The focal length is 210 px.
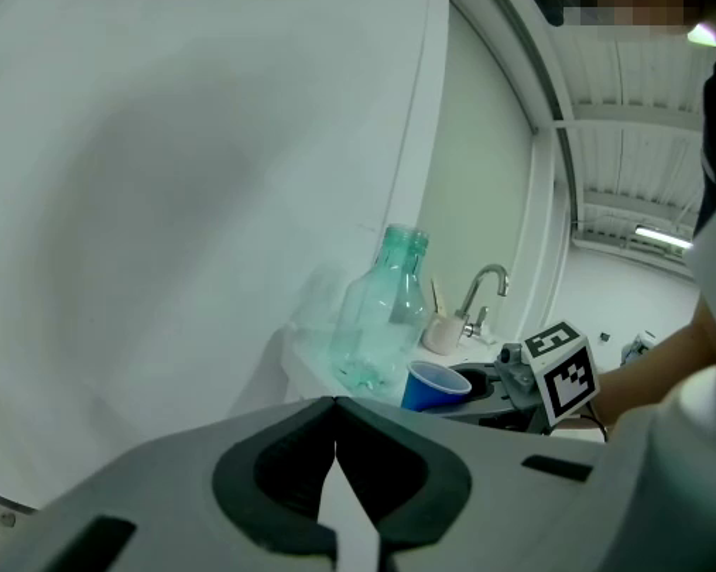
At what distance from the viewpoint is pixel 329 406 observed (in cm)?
9.7

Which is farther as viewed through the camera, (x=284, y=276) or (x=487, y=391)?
(x=284, y=276)

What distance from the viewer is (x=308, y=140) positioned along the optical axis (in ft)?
0.987

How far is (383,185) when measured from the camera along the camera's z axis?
40.6 centimetres

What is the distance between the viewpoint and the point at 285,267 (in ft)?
1.086

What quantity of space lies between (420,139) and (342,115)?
0.205m

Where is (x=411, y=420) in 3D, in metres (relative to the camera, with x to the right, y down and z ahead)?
(0.024, 0.058, 0.083)

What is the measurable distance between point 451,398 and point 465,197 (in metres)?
0.884

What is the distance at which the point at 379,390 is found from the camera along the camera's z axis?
0.311m

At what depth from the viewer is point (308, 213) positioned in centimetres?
33.2

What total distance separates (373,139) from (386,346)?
37.6 centimetres

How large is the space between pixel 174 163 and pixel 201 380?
0.338m

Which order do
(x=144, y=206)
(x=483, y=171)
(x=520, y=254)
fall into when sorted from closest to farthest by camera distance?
(x=144, y=206) < (x=483, y=171) < (x=520, y=254)

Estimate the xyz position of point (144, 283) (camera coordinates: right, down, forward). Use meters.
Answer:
(-0.291, -0.006, 0.210)

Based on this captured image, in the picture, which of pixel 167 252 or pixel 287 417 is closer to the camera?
pixel 287 417

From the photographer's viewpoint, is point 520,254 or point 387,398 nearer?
point 387,398

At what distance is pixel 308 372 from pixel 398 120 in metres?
0.514

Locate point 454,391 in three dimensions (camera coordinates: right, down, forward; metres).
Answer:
(0.099, 0.106, 0.196)

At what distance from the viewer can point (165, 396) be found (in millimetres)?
246

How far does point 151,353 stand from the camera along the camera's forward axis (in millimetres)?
228

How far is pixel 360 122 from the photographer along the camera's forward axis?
0.344 m

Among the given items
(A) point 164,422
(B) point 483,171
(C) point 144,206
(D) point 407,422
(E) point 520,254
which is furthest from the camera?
(E) point 520,254

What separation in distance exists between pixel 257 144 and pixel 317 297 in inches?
10.53
